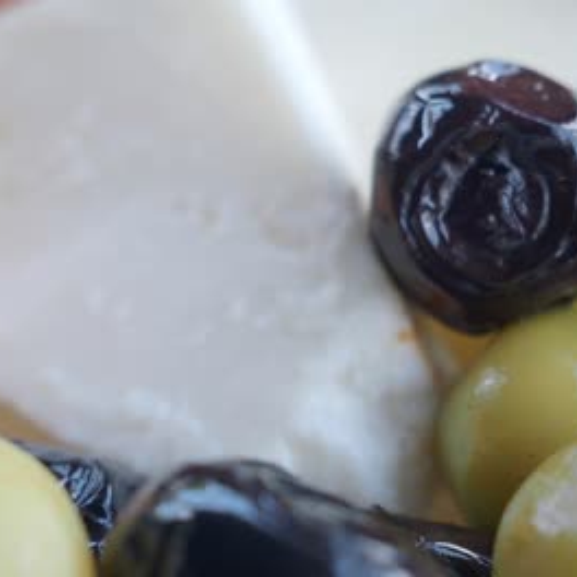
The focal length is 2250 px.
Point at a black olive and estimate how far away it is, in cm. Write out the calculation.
Location: (495, 195)
Edge pixels: (492, 328), (495, 62)
Span in the image = √((495 - 492)² + (328 - 62)²) = 266 px
True span ≈ 1.8 cm
Distance = focal length · true span / span in the image = 2250 · 1.8 / 266 = 15.2 cm
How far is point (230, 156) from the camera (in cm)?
17.4
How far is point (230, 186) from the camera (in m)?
0.173
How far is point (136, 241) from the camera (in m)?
0.173
